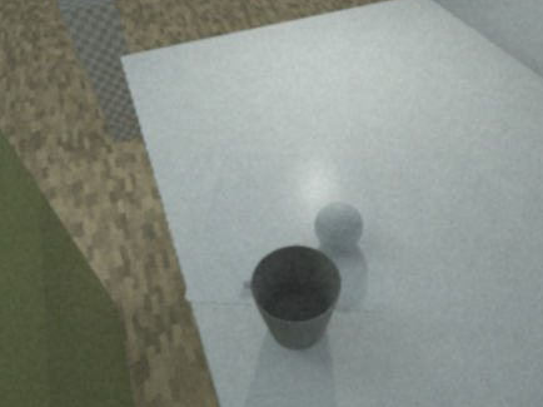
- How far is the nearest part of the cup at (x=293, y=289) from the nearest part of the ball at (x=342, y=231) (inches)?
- 2.5 inches
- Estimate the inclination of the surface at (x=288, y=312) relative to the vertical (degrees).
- 90 deg
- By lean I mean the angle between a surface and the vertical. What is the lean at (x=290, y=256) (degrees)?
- 7 deg
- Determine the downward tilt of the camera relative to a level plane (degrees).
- 47 deg
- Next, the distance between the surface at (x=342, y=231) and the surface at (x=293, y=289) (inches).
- 3.8 inches
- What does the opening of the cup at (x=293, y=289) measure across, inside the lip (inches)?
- 3.8 inches
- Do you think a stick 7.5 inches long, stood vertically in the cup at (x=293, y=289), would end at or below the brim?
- No
